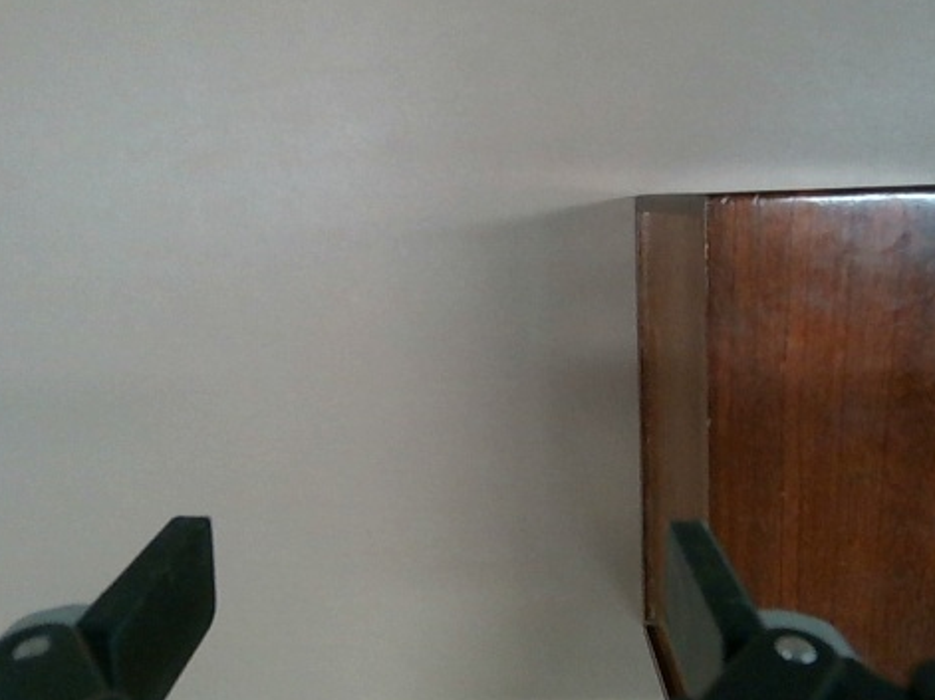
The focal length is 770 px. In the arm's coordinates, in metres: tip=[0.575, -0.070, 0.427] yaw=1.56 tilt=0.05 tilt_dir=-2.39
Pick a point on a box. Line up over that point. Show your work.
Box: pixel (918, 443)
Going straight down, the gripper lands at: (493, 321)
Error right in the image ≈ 0.216 m
Error up in the image ≈ -0.041 m
Image right, in the arm's axes = (cos(yaw), sin(yaw)) = (cos(1.56), sin(1.56)) = (0.011, 1.000)
Image up, in the arm's axes = (-sin(yaw), cos(yaw)) = (-1.000, 0.011)
Move = error right · image right + error up · image up = 0.216 · (0.011, 1.000) + (-0.041) · (-1.000, 0.011) = (0.043, 0.216) m
Goal = tip + move = (0.575, -0.070) + (0.043, 0.216) = (0.618, 0.146) m
Distance to move = √(0.043² + 0.216²) = 0.220 m
Lined up before moving (within 0.02 m)? 0.220 ≥ 0.02, so no
